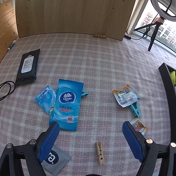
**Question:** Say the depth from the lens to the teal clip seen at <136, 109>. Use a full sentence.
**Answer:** The estimated depth of the teal clip seen at <136, 109> from the camera is 24.1 cm.

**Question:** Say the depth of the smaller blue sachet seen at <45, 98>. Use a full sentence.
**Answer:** The estimated depth of the smaller blue sachet seen at <45, 98> from the camera is 22.2 cm.

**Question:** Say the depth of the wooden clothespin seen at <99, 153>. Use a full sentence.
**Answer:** The estimated depth of the wooden clothespin seen at <99, 153> from the camera is 18.8 cm.

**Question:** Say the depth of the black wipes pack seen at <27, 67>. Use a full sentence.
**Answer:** The estimated depth of the black wipes pack seen at <27, 67> from the camera is 24.0 cm.

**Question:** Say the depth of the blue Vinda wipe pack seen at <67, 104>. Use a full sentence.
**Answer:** The estimated depth of the blue Vinda wipe pack seen at <67, 104> from the camera is 21.8 cm.

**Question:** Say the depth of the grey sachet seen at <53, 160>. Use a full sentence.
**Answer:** The estimated depth of the grey sachet seen at <53, 160> from the camera is 16.8 cm.

